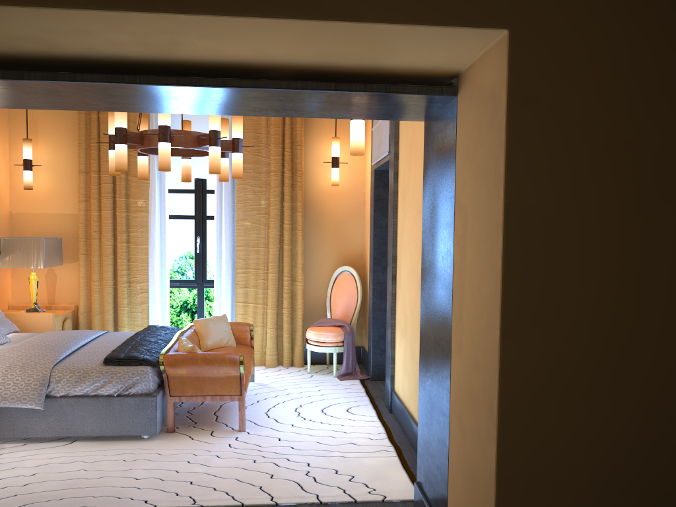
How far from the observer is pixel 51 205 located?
6.41m

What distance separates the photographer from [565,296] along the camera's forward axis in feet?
6.53

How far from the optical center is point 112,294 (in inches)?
249

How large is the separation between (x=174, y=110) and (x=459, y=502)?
2.21 metres

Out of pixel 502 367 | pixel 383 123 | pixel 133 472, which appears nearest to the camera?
pixel 502 367

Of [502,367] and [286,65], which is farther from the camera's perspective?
[286,65]

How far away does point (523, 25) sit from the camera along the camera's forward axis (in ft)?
6.31

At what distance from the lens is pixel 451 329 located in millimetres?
2538

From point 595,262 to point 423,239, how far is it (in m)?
1.14

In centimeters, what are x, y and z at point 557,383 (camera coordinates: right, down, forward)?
(75, 40, 201)

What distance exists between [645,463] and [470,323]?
766mm

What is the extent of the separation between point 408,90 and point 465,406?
51.8 inches

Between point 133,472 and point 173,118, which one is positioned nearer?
point 133,472

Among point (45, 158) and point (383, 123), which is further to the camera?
point (45, 158)

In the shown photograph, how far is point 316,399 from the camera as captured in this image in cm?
530

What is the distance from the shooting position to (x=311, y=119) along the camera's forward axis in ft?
21.7

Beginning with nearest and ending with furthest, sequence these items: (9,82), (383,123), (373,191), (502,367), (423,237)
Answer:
(502,367) → (9,82) → (423,237) → (383,123) → (373,191)

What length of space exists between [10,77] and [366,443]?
3.16 m

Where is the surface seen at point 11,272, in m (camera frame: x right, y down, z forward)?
(-3.58, 0.08, 6.41)

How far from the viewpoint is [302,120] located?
6423 mm

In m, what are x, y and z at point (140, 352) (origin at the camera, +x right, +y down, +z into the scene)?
(-1.50, 0.66, 4.45)

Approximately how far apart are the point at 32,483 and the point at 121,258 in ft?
10.4

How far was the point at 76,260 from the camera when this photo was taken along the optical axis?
6.46 metres
